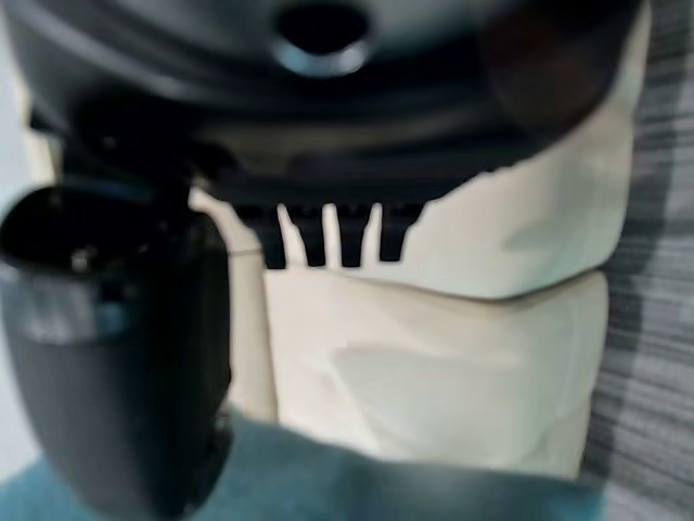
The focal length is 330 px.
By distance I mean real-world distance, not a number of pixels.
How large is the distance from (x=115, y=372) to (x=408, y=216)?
9.3 cm

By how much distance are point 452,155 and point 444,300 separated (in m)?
0.362

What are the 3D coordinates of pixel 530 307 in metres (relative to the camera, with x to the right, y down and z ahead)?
(0.202, 0.039, 0.357)

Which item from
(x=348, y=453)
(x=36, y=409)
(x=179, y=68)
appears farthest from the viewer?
(x=348, y=453)

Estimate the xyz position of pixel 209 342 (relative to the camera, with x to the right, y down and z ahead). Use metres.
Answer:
(-0.032, 0.017, 0.078)

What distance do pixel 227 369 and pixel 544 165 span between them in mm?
329

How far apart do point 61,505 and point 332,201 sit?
0.382ft

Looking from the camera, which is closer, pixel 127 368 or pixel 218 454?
pixel 127 368

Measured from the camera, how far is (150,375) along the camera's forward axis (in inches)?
2.54

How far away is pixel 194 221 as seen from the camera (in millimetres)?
67

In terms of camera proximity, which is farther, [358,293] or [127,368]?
[358,293]

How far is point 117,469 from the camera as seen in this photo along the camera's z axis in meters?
0.070

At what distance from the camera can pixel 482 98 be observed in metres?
0.053

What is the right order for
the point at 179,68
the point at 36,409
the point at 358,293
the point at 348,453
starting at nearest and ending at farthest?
1. the point at 179,68
2. the point at 36,409
3. the point at 348,453
4. the point at 358,293

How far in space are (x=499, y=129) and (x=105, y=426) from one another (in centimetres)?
9.3

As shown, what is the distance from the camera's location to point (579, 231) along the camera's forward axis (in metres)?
0.350

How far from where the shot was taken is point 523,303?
35.6cm

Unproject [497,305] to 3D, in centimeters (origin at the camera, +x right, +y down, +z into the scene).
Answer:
(17.1, 3.8, 36.9)

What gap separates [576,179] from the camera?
32.4cm

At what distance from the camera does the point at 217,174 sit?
0.068m

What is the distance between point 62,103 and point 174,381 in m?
0.053

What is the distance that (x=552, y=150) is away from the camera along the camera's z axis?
30.0 centimetres

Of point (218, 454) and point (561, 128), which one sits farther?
point (218, 454)
